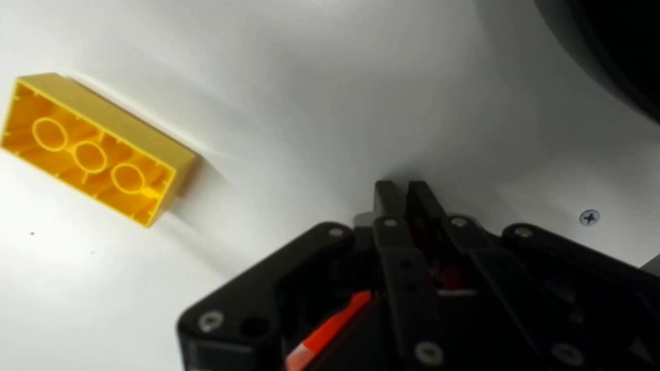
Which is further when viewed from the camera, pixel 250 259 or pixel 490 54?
pixel 250 259

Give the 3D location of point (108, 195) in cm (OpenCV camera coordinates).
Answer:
(-9.1, 0.3, 15.4)

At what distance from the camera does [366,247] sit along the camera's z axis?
12.2 centimetres

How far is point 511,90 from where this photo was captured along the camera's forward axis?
0.148 m

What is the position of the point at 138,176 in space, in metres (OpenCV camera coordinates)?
(-0.079, -0.004, 0.155)

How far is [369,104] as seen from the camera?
0.504 feet

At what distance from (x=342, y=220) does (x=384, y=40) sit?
7.9 centimetres

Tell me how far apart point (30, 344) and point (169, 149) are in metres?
0.167

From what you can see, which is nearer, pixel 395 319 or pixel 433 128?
pixel 395 319

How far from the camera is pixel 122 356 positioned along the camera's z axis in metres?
0.218

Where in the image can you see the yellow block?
[87,149]

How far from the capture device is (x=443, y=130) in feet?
0.512

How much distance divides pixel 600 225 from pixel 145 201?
198 mm

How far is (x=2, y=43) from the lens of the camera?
154mm

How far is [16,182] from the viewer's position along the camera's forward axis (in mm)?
178

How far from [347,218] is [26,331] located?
0.197 m

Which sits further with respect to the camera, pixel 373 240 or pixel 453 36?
pixel 453 36

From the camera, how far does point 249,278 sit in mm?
97
